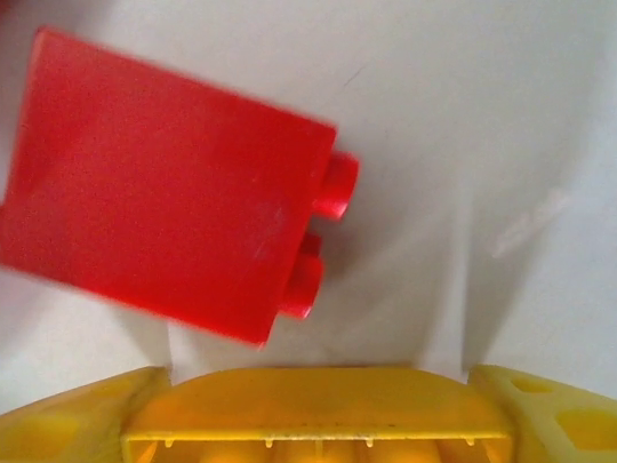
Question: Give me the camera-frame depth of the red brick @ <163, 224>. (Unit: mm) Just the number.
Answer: 57

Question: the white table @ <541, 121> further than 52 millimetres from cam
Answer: Yes

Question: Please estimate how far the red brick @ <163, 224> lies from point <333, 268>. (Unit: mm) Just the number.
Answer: 41

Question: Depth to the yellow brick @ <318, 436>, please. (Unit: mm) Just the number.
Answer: 66

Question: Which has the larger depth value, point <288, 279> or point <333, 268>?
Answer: point <333, 268>

